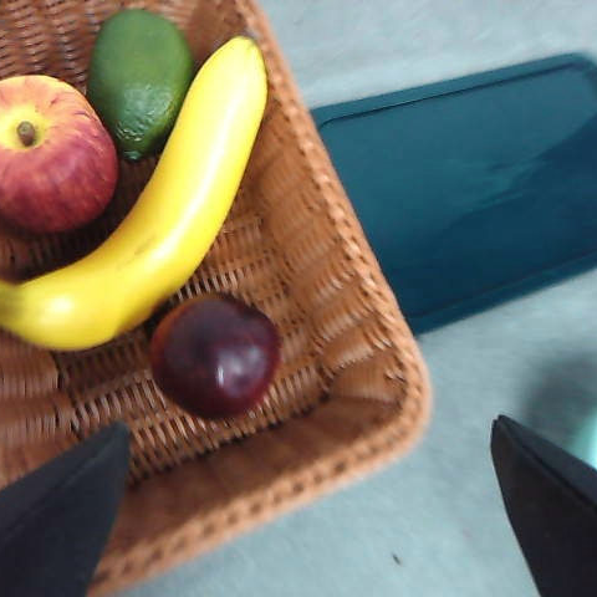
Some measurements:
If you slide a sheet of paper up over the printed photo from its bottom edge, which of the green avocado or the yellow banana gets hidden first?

the yellow banana

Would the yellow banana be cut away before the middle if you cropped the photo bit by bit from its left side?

yes

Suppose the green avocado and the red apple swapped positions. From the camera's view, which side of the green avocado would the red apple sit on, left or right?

right

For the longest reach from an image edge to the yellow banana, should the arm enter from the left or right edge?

right

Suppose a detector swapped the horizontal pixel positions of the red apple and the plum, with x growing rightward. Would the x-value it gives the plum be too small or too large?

too small

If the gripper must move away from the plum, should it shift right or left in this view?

right

